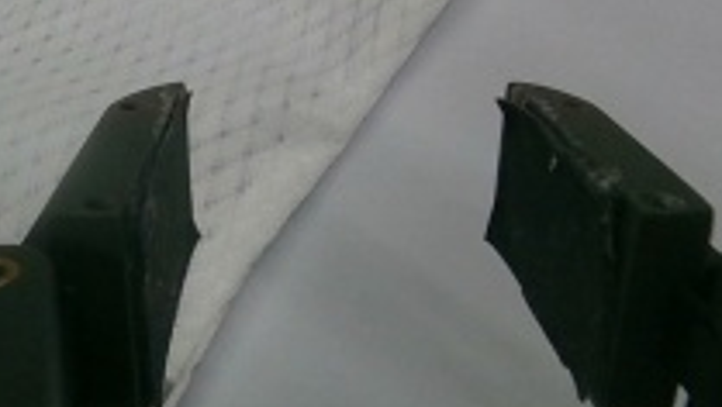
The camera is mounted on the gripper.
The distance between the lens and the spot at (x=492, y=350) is 14.4 centimetres.
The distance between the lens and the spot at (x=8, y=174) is 15.8 centimetres.
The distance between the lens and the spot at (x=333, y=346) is 14.5 centimetres.
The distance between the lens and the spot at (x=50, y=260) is 7.1 centimetres.
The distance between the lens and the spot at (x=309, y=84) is 16.5 centimetres.
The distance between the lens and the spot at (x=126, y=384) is 7.6 centimetres.
